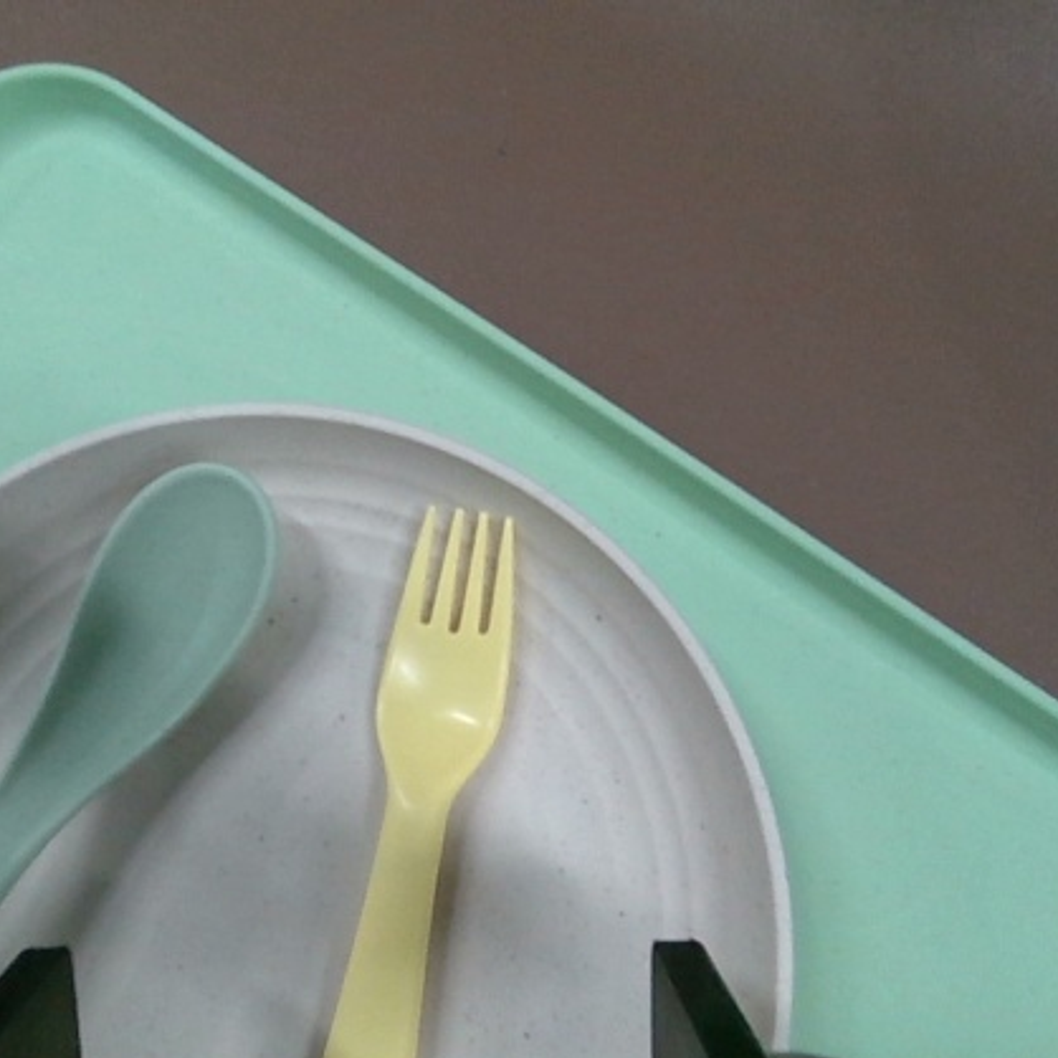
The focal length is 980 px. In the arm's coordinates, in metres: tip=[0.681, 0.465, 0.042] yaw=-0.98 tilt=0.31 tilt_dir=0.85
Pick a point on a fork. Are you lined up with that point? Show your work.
Fork: pixel (444, 677)
Spot straight below the gripper: (388, 941)
Offset right in the image ≈ 0.012 m
Offset up in the image ≈ 0.052 m
Image right, in the arm's axes = (cos(yaw), sin(yaw)) = (cos(-0.98), sin(-0.98)) = (0.557, -0.830)
Image up, in the arm's axes = (-sin(yaw), cos(yaw)) = (0.830, 0.557)
Move = offset right × image right + offset up × image up = 0.012 × (0.557, -0.830) + 0.052 × (0.830, 0.557) = (0.050, 0.019) m
Goal = tip + move = (0.681, 0.465) + (0.050, 0.019) = (0.731, 0.484) m
Length of the move = √(0.050² + 0.019²) = 0.053 m
Lined up (within 0.02 m)? 0.053 ≥ 0.02, so no
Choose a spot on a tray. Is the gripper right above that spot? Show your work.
Tray: pixel (62, 267)
Spot straight below the gripper: (388, 941)
Offset right in the image ≈ -0.077 m
Offset up in the image ≈ 0.154 m
Image right, in the arm's axes = (cos(yaw), sin(yaw)) = (cos(-0.98), sin(-0.98)) = (0.557, -0.830)
Image up, in the arm's axes = (-sin(yaw), cos(yaw)) = (0.830, 0.557)
Move = offset right × image right + offset up × image up = -0.077 × (0.557, -0.830) + 0.154 × (0.830, 0.557) = (0.085, 0.150) m
Goal = tip + move = (0.681, 0.465) + (0.085, 0.150) = (0.766, 0.615) m
Length of the move = √(0.085² + 0.150²) = 0.172 m
Lined up (within 0.02 m)? 0.172 ≥ 0.02, so no
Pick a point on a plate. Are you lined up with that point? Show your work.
Plate: pixel (613, 833)
Spot straight below the gripper: (388, 941)
Offset right in the image ≈ 0.046 m
Offset up in the image ≈ 0.021 m
Image right, in the arm's axes = (cos(yaw), sin(yaw)) = (cos(-0.98), sin(-0.98)) = (0.557, -0.830)
Image up, in the arm's axes = (-sin(yaw), cos(yaw)) = (0.830, 0.557)
Move = offset right × image right + offset up × image up = 0.046 × (0.557, -0.830) + 0.021 × (0.830, 0.557) = (0.043, -0.026) m
Goal = tip + move = (0.681, 0.465) + (0.043, -0.026) = (0.724, 0.439) m
Length of the move = √(0.043² + (-0.026)²) = 0.050 m
Lined up (within 0.02 m)? 0.050 ≥ 0.02, so no
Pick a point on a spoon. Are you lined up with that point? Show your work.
Spoon: pixel (180, 575)
Spot straight below the gripper: (388, 941)
Offset right in the image ≈ -0.039 m
Offset up in the image ≈ 0.073 m
Image right, in the arm's axes = (cos(yaw), sin(yaw)) = (cos(-0.98), sin(-0.98)) = (0.557, -0.830)
Image up, in the arm's axes = (-sin(yaw), cos(yaw)) = (0.830, 0.557)
Move = offset right × image right + offset up × image up = -0.039 × (0.557, -0.830) + 0.073 × (0.830, 0.557) = (0.039, 0.073) m
Goal = tip + move = (0.681, 0.465) + (0.039, 0.073) = (0.720, 0.538) m
Length of the move = √(0.039² + 0.073²) = 0.083 m
Lined up (within 0.02 m)? 0.083 ≥ 0.02, so no
